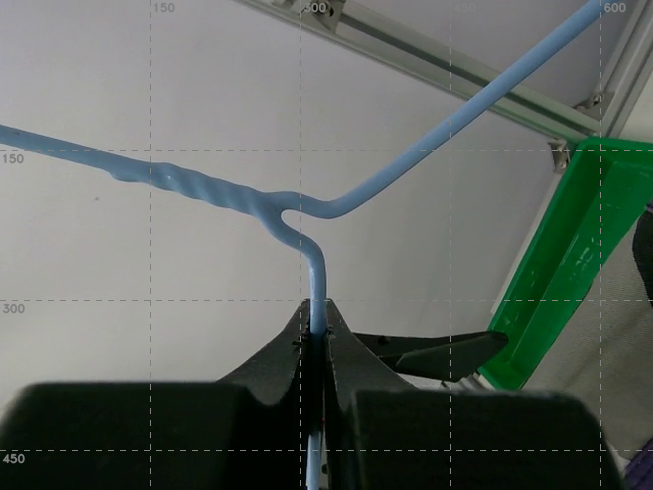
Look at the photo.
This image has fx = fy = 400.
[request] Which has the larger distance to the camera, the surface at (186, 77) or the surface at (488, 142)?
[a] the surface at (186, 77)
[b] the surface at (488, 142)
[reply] b
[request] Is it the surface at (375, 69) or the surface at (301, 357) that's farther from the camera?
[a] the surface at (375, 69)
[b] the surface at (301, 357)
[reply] a
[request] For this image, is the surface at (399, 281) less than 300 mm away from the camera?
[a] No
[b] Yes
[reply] a
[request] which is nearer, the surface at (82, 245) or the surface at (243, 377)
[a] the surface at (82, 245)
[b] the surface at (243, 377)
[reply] b
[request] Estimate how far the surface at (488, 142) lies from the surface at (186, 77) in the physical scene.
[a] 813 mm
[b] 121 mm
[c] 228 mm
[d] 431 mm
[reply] d
